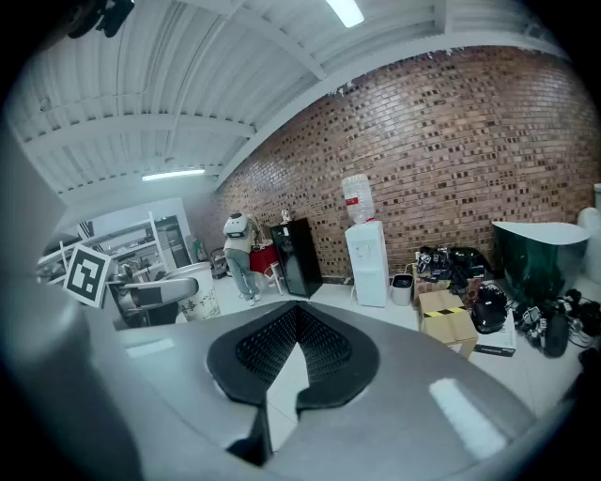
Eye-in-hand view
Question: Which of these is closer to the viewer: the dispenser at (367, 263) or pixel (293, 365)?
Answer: Pixel (293, 365)

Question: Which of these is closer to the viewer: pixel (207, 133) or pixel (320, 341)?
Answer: Pixel (320, 341)

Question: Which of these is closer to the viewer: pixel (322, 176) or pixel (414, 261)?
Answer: Pixel (414, 261)

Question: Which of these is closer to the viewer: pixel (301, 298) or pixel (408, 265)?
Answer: Pixel (408, 265)

